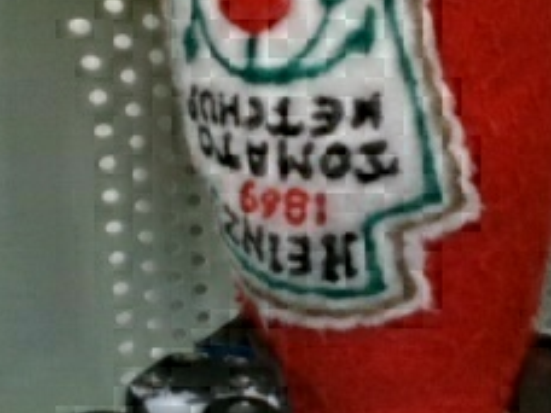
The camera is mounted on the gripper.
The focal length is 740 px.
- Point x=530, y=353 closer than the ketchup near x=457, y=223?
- no
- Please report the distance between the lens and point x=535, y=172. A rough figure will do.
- 12 cm
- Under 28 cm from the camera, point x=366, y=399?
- yes
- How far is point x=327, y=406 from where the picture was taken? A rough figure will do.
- 14 cm
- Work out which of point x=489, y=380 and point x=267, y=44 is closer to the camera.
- point x=267, y=44
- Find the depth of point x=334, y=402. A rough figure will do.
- 14 cm
